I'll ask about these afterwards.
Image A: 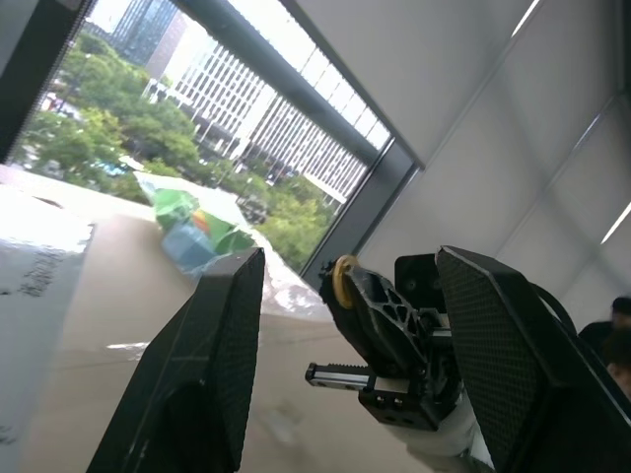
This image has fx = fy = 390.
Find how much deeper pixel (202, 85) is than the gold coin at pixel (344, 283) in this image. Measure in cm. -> 116.6
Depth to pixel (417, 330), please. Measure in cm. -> 18.9
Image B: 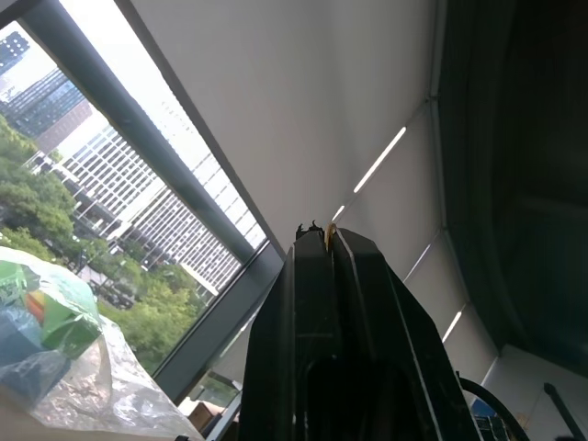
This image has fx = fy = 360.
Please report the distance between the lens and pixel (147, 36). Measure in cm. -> 107.3
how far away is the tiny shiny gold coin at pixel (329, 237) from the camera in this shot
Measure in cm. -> 9.2
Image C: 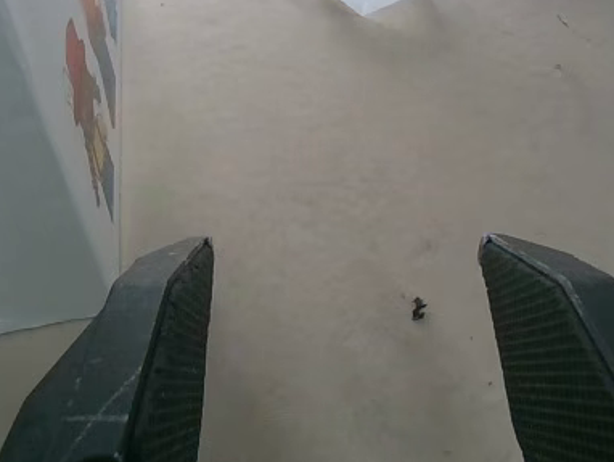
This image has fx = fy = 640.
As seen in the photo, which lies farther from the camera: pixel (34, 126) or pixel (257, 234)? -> pixel (257, 234)
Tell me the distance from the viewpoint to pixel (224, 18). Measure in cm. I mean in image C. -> 21.3
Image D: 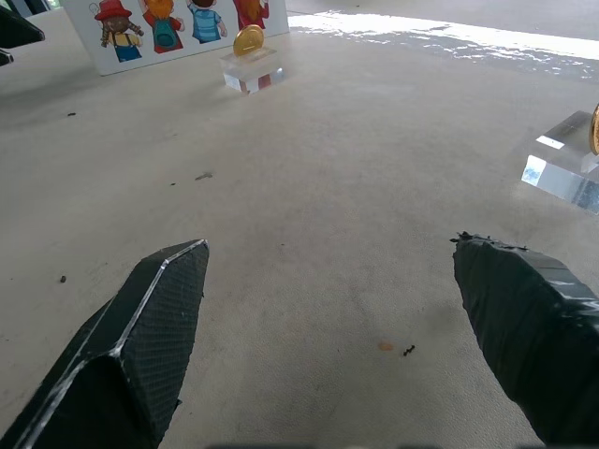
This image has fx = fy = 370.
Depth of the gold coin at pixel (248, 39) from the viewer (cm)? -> 28.0
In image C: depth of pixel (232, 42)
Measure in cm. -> 20.3
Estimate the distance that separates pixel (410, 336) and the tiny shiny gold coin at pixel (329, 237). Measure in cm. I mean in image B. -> 3.6
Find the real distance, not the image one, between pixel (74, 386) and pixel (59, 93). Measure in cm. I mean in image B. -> 107.5
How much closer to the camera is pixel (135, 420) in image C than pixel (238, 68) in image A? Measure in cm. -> 129.8
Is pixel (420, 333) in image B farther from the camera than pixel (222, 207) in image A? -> No.
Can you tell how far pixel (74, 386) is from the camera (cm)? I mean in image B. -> 46.0
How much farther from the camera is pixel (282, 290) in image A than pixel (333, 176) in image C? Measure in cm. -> 57.2
